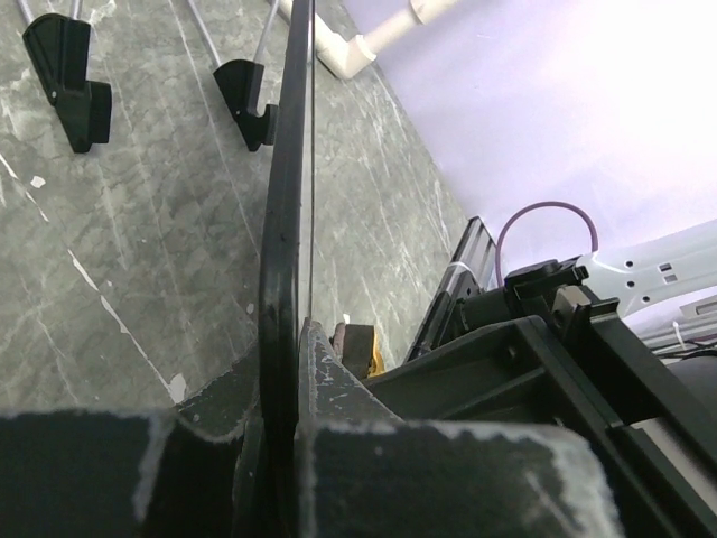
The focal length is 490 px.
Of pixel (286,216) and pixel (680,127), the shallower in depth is pixel (286,216).
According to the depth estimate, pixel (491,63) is 71.6 centimetres from the camera.
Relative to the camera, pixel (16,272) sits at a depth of 20.4 centimetres.
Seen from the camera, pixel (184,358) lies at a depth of 26.1 centimetres.
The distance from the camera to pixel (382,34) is 53.9 centimetres.
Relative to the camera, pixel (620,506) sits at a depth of 13.1 centimetres.
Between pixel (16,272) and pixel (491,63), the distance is 68.5 centimetres.
